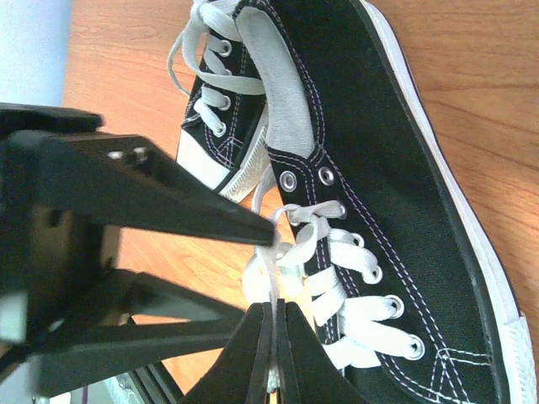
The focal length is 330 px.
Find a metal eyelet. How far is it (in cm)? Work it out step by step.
Position in the image: (287, 180)
Endpoints: (288, 171), (288, 192)
Apparent size = 192 - 171 = 21 px
Actual size ≈ 1.0 cm
Distance = focal length · actual size / apparent size = 330 · 1.0 / 21 = 15.7 cm
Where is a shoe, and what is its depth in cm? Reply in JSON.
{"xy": [419, 320], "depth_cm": 13.5}
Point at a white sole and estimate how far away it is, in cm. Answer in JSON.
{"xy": [515, 340], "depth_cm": 12.3}
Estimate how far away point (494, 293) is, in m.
0.126
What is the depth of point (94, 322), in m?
0.125
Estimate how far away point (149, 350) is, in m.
0.120
